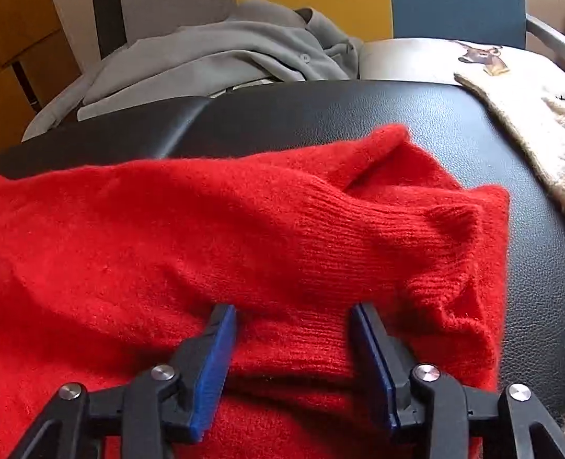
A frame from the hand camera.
deeper of point [324, 129] and point [425, 412]:
Point [324, 129].
more distant: point [127, 81] or point [238, 375]:
Point [127, 81].
depth offset point [544, 127] relative to point [376, 453]:
96 millimeters.
point [495, 249] observed depth:
107 millimeters.
direct distance point [324, 129]–point [495, 249]:
164 millimeters.
